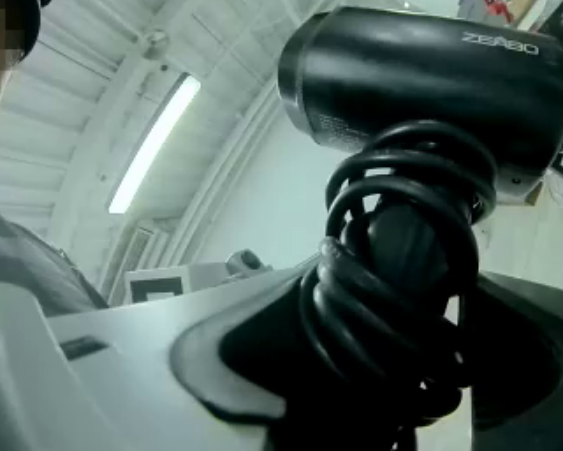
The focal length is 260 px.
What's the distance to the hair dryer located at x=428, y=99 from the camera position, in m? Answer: 0.082 m
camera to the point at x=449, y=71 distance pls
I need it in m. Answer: 0.074 m
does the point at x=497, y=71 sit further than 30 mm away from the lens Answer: yes
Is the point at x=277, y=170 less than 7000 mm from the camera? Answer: yes
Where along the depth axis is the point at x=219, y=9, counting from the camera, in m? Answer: 1.842 m
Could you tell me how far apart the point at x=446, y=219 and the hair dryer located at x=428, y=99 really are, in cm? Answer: 4.7 cm
